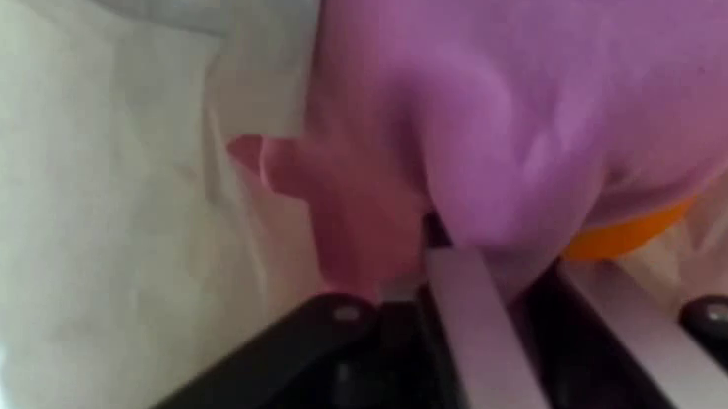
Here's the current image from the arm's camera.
What's the range from the camera to the spot at (x=648, y=390) (cm)? Tell me briefly.
10.2 cm or so.
What is the depth value of the spot at (x=692, y=109) (cm)? Tell me briefly.
Approximately 12.8 cm.
How far off is the spot at (x=246, y=368) from the spot at (x=635, y=135) (cm)? Tell me briefly.
Best guess: 7.6 cm.
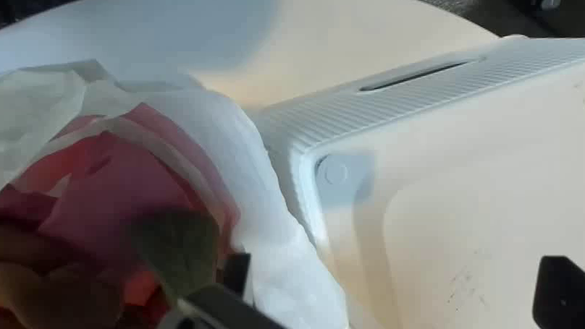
What's the range from the camera to the spot at (x=455, y=184) (cm)? Tell me briefly.
35.0 cm or so.
What is the depth value of the spot at (x=305, y=7) (cm)? Tell me briefly.
Approximately 46.1 cm.
How far off is the spot at (x=492, y=265) from the spot at (x=529, y=93) (cm)? Tell me briefly.
Best guess: 11.9 cm.
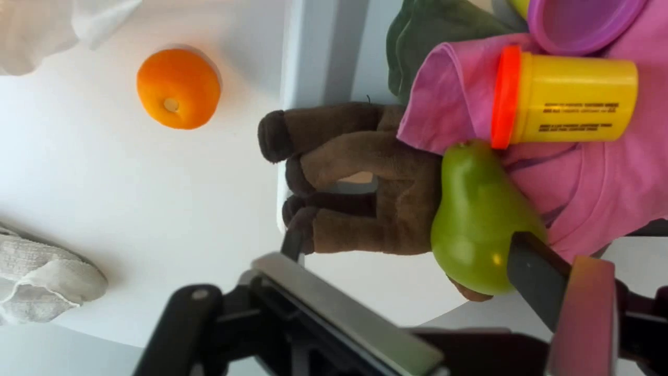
What's the range from the camera to the spot at (x=427, y=150) (cm)? Tell me briefly.
23.0 cm or so.
What is the depth value of the spot at (x=444, y=182) (cm)? Tell me briefly.
Approximately 22.8 cm.
How far off is the spot at (x=427, y=150) from the spot at (x=230, y=167) (cm)? Tell me briefly.
Best guess: 31.1 cm.
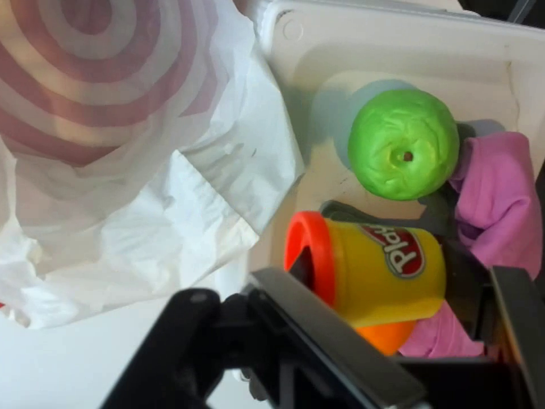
What's the range from the camera to the spot at (x=68, y=363) (cm)? Tell me briefly.
59.5 cm or so.
What is the depth value of the spot at (x=171, y=182) (cm)? Tell me briefly.
Approximately 28.6 cm.
How far off is the spot at (x=443, y=255) from the spot at (x=436, y=251) (cm)? Tell me briefly.
Best guess: 0.4 cm.
